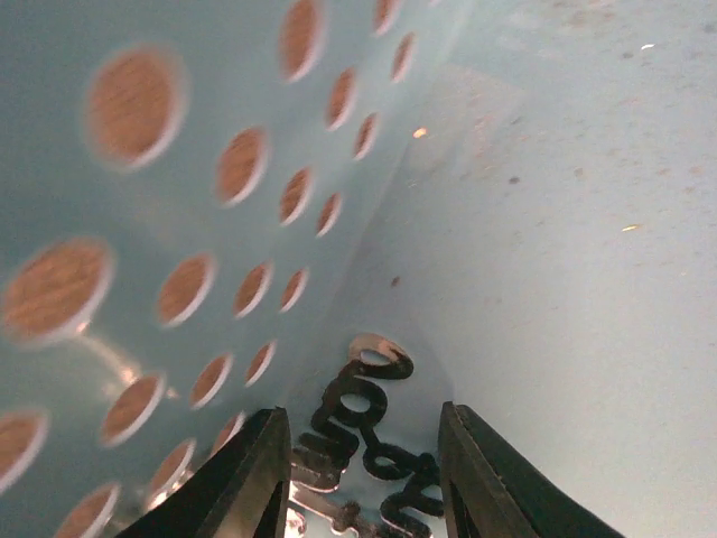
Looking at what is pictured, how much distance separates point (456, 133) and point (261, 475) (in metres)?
0.08

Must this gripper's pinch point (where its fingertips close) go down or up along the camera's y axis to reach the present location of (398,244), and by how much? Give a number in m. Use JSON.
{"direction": "up", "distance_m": 0.041}

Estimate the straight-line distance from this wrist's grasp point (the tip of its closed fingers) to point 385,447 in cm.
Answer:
1.0

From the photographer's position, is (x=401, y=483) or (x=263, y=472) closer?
(x=263, y=472)

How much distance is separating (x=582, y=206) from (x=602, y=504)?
0.06 metres

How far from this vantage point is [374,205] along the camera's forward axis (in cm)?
9.5

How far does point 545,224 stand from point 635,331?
0.091ft

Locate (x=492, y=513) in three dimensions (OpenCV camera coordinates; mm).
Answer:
(19, 36, 64)

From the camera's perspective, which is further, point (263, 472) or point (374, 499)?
point (374, 499)

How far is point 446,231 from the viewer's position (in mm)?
93

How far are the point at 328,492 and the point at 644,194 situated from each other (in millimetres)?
96

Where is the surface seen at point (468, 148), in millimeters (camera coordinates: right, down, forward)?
(22, -26, 91)

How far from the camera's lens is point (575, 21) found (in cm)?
8.8

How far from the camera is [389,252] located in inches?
3.79

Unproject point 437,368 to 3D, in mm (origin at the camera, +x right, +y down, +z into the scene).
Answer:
(16, 21, 96)

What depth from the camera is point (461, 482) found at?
0.08 meters

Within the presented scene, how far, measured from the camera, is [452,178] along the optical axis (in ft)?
0.30

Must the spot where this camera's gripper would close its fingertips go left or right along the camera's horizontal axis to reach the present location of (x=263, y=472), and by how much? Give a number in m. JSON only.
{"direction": "left", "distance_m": 0.018}

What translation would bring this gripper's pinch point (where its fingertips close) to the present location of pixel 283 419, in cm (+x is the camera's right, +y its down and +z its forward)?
(-1.7, -0.3, -0.2)

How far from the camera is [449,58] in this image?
0.09 metres

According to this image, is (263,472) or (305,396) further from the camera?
(305,396)

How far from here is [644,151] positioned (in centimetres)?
8.6

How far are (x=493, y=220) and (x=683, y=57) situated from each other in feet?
0.16

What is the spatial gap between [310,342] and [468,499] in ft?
0.15

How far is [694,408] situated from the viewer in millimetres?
86
